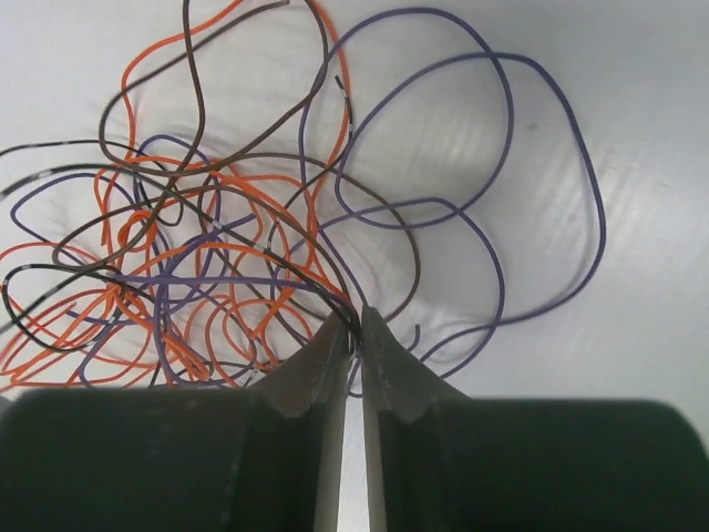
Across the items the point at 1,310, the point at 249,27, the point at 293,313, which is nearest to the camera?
the point at 249,27

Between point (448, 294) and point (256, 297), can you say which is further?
point (256, 297)

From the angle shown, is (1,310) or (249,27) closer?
(249,27)

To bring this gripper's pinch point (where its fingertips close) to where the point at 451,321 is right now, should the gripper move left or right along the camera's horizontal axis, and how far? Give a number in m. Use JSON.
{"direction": "right", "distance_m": 0.042}

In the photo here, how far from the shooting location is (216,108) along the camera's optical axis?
0.620 ft

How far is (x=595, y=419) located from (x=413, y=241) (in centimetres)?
14.7

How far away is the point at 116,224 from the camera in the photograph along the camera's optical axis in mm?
222

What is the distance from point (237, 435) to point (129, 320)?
22.6 cm

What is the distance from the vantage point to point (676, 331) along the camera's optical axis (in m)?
0.157

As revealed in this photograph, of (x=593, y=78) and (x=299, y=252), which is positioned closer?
(x=593, y=78)

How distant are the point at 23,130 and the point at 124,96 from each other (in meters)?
0.071

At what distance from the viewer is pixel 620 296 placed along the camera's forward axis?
160 millimetres

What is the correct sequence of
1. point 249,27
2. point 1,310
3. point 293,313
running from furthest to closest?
point 1,310, point 293,313, point 249,27

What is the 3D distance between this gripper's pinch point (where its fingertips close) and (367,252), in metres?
0.045

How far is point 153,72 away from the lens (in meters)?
0.194

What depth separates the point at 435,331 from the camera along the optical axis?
0.186m

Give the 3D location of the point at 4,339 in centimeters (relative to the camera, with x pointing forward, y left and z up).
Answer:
(27.0, 22.1, -4.3)

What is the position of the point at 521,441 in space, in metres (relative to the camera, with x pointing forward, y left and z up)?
(0.031, -0.012, -0.012)

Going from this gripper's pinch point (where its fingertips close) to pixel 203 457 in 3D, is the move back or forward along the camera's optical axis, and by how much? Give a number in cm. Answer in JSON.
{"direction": "back", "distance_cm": 11.7}

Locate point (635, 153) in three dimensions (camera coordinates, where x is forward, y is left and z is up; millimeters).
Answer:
(146, -96, 40)

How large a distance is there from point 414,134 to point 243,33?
0.272 ft

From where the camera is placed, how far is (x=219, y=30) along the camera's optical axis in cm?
17.9

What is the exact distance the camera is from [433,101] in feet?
0.529

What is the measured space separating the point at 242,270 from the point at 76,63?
0.127 m

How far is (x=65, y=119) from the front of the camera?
0.215 meters

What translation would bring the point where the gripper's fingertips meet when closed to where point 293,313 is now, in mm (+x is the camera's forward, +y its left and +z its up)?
(54, 28, -2)

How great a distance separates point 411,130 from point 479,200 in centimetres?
3.7
